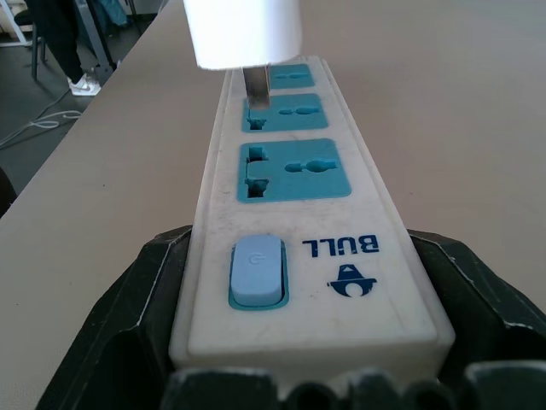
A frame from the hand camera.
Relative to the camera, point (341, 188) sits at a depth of 3.8 in.
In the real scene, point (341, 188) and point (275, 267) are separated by 1.4 in, point to point.
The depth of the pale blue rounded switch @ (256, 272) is 2.8 in.
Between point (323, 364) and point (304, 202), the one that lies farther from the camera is point (304, 202).
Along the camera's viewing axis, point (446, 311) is 2.7 in out.
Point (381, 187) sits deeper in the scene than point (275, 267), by 1.0 in.
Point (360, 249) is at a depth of 3.1 in.
